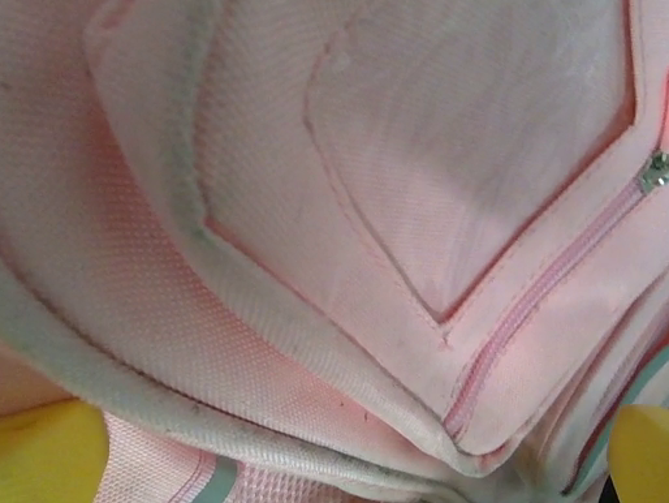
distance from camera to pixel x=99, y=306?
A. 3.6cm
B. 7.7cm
B

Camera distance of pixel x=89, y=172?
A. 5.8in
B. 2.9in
B

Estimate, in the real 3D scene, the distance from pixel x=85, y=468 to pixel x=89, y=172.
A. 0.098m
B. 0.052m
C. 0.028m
B

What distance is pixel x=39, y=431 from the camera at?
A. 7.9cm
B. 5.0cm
A

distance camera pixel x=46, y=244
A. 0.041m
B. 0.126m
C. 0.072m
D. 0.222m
C

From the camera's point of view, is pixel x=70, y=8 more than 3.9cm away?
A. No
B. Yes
B

